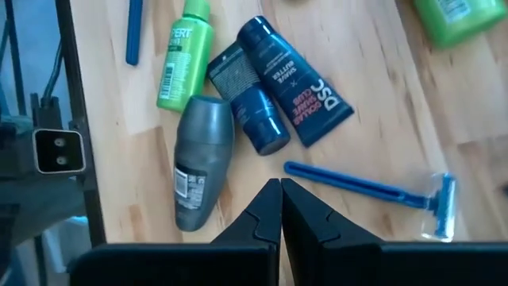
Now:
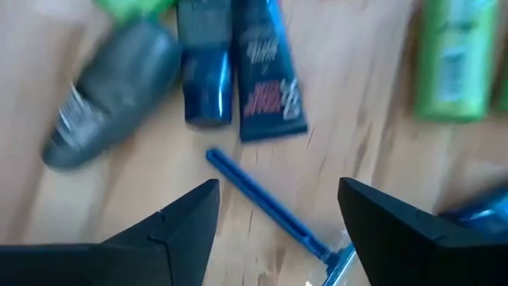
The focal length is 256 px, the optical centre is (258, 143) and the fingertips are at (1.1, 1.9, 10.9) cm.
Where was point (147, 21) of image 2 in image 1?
[197, 99]
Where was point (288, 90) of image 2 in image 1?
[319, 88]
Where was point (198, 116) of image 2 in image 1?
[264, 144]
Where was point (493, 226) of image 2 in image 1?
out of view
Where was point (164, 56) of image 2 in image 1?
[221, 116]
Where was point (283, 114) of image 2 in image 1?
[326, 107]
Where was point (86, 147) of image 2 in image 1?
[202, 205]
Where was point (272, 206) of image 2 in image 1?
[358, 184]
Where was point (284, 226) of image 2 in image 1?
[377, 195]
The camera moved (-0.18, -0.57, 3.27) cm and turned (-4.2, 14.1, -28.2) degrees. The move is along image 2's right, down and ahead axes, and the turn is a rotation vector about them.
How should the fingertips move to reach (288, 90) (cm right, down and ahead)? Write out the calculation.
In image 1: (319, 88)
Lens distortion: small
Without the rotation = (319, 88) rotated by (4.2, -14.1, 28.2) degrees = (280, 91)
Shift in x = 280 - 288 = -8 px, too small to triangulate
Estimated depth ≈ 16.0 cm
Right of the camera = (x - centre x) · depth / focal length = (288 - 258) · 16.0 / 256 = 1.9 cm
Down from the camera = (y - centre y) · depth / focal length = (90 - 143) · 16.0 / 256 = -3.3 cm
Offset = (right, down, depth) - fingertips = (1.9, -3.3, 16.0) - (1.1, 1.9, 10.9) = (0.8, -5.2, 5.1) cm
Would the fingertips close on that exact spot? no
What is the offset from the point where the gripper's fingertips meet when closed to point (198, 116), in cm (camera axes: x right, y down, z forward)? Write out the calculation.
In image 1: (264, 144)
Lens distortion: small
Without the rotation = (264, 144) rotated by (4.2, -14.1, 28.2) degrees = (206, 113)
Shift in x = 206 - 198 = 8 px, too small to triangulate
Estimated depth ≈ 14.6 cm
Right of the camera = (x - centre x) · depth / focal length = (198 - 258) · 14.6 / 256 = -3.4 cm
Down from the camera = (y - centre y) · depth / focal length = (116 - 143) · 14.6 / 256 = -1.5 cm
Offset = (right, down, depth) - fingertips = (-3.4, -1.5, 14.6) - (1.1, 1.9, 10.9) = (-4.5, -3.4, 3.7) cm
Would the fingertips close on that exact spot? no
